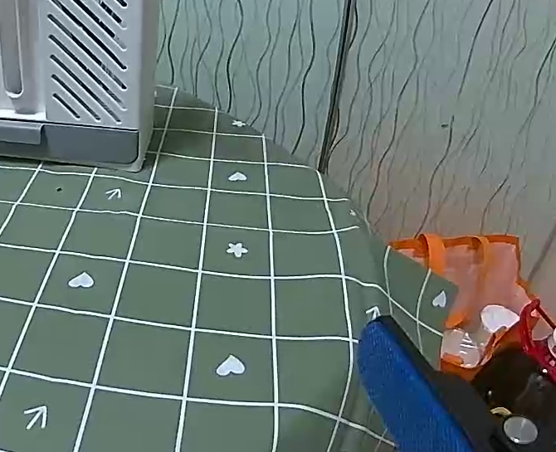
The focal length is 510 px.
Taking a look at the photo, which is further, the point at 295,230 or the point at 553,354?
the point at 553,354

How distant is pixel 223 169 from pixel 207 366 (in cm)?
21.0

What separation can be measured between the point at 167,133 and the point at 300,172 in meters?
0.134

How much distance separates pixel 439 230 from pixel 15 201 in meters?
0.668

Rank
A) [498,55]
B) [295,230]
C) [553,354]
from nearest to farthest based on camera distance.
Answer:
[295,230] < [553,354] < [498,55]

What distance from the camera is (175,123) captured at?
49.5 centimetres

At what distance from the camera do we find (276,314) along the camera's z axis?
1.028 ft

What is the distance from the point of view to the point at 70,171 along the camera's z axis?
396 millimetres

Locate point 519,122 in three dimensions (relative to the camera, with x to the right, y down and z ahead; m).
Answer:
(0.374, -0.144, 0.701)

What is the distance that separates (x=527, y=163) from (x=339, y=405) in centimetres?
61.0

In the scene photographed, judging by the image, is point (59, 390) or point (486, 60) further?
point (486, 60)

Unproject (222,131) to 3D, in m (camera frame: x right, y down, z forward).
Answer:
(-0.053, -0.093, 0.496)

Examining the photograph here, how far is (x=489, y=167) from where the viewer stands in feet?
2.460

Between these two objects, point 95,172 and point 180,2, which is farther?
point 180,2

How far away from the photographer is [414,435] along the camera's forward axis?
9.4 centimetres

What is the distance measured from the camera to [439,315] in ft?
1.340

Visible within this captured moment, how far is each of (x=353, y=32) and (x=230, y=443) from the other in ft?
1.904

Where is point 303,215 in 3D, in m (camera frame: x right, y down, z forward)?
(0.020, -0.008, 0.400)

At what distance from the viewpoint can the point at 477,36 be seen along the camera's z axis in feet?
2.102

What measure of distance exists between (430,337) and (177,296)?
0.209 meters

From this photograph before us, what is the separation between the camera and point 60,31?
33.4 cm

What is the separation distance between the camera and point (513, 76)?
2.179ft

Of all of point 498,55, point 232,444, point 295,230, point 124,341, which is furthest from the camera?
point 498,55
